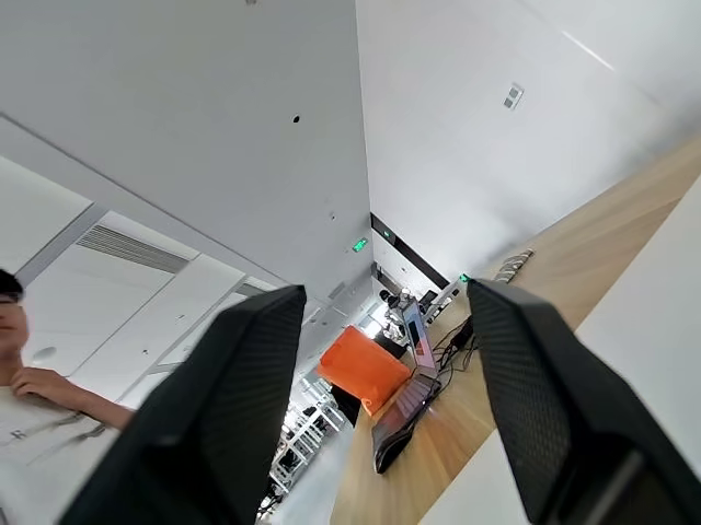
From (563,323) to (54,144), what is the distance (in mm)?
1517

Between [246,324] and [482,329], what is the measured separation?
0.062 metres

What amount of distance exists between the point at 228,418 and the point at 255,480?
0.020 m

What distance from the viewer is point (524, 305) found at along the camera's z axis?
73mm

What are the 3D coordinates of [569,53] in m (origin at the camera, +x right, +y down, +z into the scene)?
(0.570, -0.634, 0.920)

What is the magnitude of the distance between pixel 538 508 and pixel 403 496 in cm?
55.3

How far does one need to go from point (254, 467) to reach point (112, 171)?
156.1 cm

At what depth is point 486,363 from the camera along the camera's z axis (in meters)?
0.090

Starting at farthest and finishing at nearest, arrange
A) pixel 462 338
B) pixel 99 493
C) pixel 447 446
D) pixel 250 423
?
pixel 462 338 → pixel 447 446 → pixel 250 423 → pixel 99 493

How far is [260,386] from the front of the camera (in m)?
0.072

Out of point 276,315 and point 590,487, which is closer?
point 590,487

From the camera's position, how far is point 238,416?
64mm

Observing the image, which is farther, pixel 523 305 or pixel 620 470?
pixel 523 305

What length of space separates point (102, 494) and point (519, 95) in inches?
53.35

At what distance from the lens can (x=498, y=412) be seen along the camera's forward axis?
84 millimetres

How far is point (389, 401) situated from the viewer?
1.027 metres

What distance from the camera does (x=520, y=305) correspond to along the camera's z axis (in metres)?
0.073

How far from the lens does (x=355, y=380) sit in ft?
3.481

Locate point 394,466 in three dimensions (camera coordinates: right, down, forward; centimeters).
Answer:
(6.0, 36.9, 65.6)

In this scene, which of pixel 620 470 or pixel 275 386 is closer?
pixel 620 470

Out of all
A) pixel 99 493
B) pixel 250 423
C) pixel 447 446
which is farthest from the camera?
pixel 447 446

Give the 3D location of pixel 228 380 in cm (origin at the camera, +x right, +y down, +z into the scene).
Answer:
(-2.5, 1.8, 6.1)

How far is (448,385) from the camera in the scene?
76.1 centimetres
